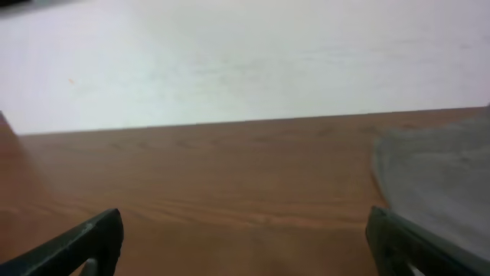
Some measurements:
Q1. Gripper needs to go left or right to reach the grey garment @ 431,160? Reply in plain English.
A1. The grey garment @ 431,160 lies to the gripper's right.

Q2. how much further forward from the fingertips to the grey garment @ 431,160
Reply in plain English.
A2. The remaining forward travel before the fingers are even with the grey garment @ 431,160 is 267 millimetres.

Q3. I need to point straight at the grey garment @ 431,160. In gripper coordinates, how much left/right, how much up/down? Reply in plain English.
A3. In the gripper's frame, pointing the fingers straight at the grey garment @ 431,160 calls for a shift of 295 millimetres right and 123 millimetres down.

